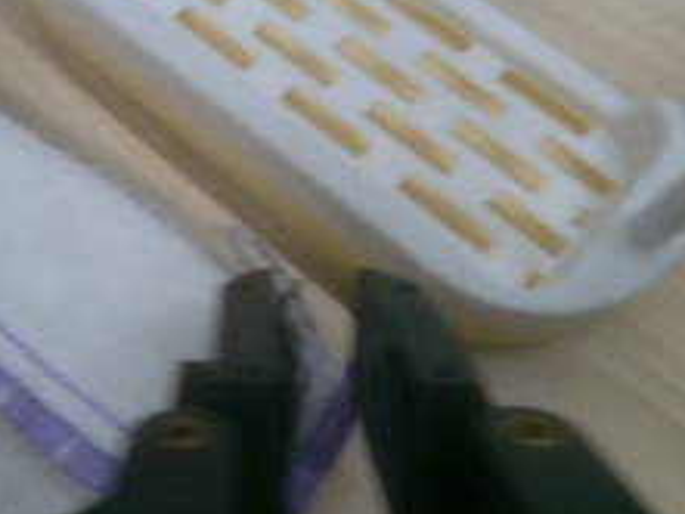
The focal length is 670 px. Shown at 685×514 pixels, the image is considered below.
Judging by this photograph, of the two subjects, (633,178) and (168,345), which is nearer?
(168,345)

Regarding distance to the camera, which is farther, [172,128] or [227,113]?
[172,128]

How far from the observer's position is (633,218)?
12.5cm

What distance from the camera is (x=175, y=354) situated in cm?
9.7

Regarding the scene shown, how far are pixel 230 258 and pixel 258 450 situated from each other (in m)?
0.065

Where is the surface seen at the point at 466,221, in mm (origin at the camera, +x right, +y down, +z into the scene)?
(24, -7, 138)

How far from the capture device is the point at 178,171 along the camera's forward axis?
5.78 inches

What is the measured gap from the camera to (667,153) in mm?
134

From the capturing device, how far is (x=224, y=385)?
7.4 cm

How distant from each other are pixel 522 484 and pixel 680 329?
101 millimetres

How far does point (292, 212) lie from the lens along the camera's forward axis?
13.9cm

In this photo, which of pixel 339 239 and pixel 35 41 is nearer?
pixel 339 239

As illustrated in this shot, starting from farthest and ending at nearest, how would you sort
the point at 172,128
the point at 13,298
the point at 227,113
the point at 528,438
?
the point at 172,128
the point at 227,113
the point at 13,298
the point at 528,438

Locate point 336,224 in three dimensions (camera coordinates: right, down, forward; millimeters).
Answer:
(-2, -6, 130)

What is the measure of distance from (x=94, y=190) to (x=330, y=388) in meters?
0.051

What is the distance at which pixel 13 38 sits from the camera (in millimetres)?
154

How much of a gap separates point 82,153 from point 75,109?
1.2cm

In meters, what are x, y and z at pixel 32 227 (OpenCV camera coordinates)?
(-0.050, -0.005, 0.102)

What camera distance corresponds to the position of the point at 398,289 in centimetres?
11.1

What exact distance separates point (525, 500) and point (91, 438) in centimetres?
6.1

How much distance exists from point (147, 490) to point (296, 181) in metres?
0.080

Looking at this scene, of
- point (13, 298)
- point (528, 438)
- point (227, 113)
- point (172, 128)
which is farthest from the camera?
point (172, 128)

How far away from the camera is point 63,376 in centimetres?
9.4
